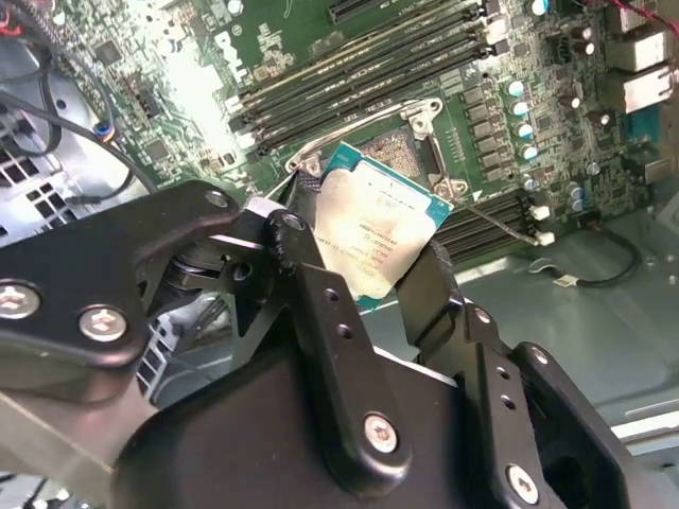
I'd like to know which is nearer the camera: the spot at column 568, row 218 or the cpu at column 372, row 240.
That's the cpu at column 372, row 240.

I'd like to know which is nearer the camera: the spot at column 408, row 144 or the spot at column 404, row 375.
That's the spot at column 404, row 375.

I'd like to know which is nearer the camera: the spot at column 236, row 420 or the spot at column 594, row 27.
That's the spot at column 236, row 420.

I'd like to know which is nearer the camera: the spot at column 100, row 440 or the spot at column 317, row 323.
That's the spot at column 100, row 440.

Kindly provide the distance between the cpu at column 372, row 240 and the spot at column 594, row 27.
19.2 cm or so.

